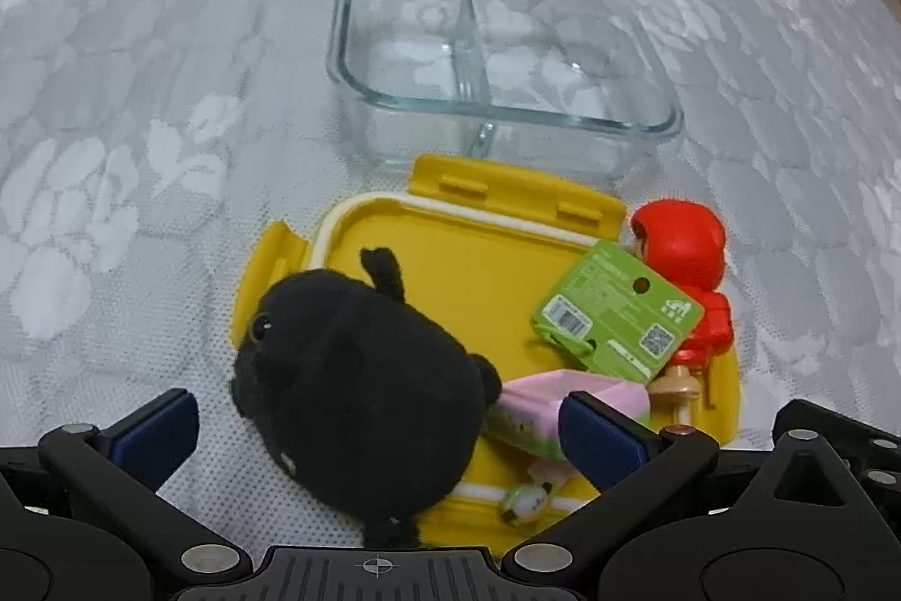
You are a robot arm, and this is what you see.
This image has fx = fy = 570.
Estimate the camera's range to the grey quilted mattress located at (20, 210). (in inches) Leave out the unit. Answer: 10.4
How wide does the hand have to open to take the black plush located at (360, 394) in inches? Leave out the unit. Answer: 3.4
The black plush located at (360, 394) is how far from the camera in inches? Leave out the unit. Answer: 6.4
